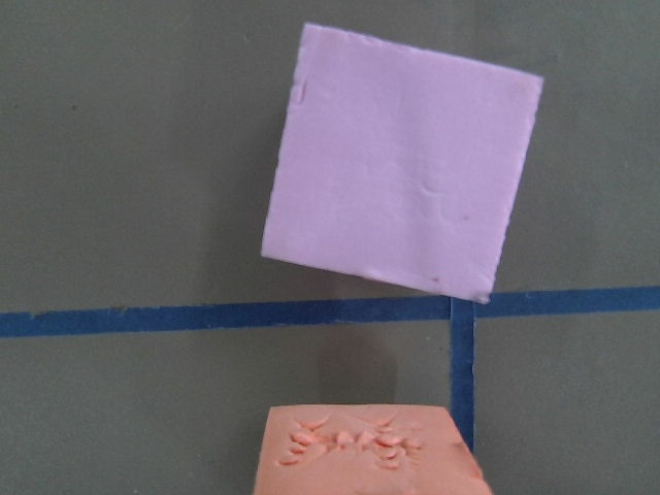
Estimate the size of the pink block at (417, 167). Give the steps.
Actual size: about 6.1 cm
Edge pixels: (283, 138), (515, 189)
Size in pixels = sqrt((515 - 283)^2 + (189 - 138)^2) = 238 px
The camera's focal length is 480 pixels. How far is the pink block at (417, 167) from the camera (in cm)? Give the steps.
Depth = focal length * actual size / size in pixels = 480 * 6.1 / 238 = 12.3 cm
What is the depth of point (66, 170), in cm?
17.6
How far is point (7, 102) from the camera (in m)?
0.173
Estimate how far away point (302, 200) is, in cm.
12.2
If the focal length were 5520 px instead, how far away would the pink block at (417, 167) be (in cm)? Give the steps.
Depth = focal length * actual size / size in pixels = 5520 * 6.1 / 238 = 141.5 cm
